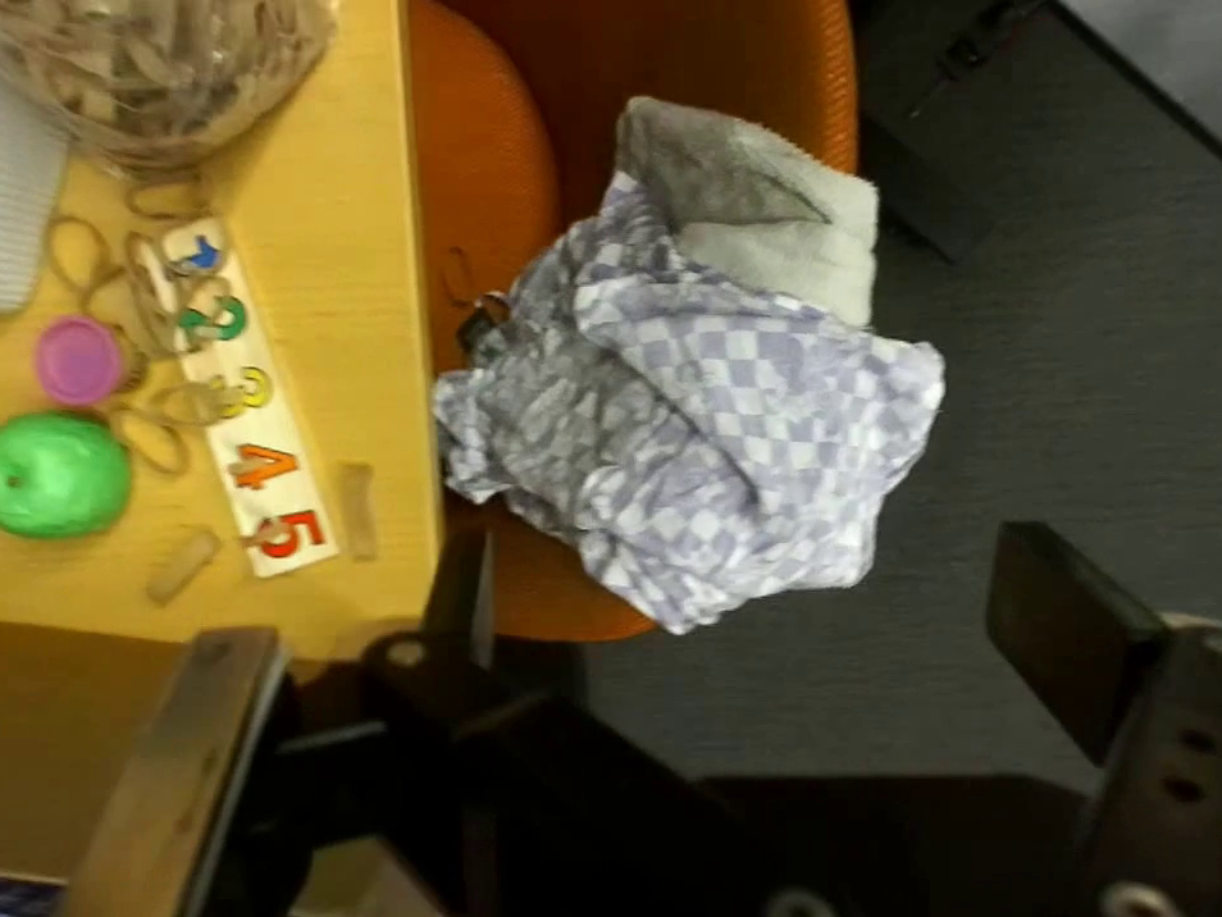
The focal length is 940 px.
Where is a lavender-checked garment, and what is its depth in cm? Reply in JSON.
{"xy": [687, 420], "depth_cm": 52.6}
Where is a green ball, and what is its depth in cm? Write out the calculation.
Location: (49, 462)
Edge pixels: (51, 413), (51, 537)
Apparent size = 537 - 413 = 124 px
True size ≈ 7.0 cm
Distance from the camera = focal length × true size / apparent size = 940 × 7.0 / 124 = 53.1 cm
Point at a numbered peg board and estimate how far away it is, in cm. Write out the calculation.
Location: (254, 439)
Edge pixels: (174, 229), (304, 565)
Apparent size = √((304 - 174)² + (565 - 229)²) = 360 px
True size ≈ 21.7 cm
Distance from the camera = focal length × true size / apparent size = 940 × 21.7 / 360 = 56.7 cm
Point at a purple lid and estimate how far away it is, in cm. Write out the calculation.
Location: (77, 354)
Edge pixels: (69, 317), (86, 403)
Apparent size = √((86 - 69)² + (403 - 317)²) = 88 px
True size ≈ 5.0 cm
Distance from the camera = focal length × true size / apparent size = 940 × 5.0 / 88 = 53.4 cm
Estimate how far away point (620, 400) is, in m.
0.550
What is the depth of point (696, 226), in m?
0.540
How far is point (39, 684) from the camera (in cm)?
50.8
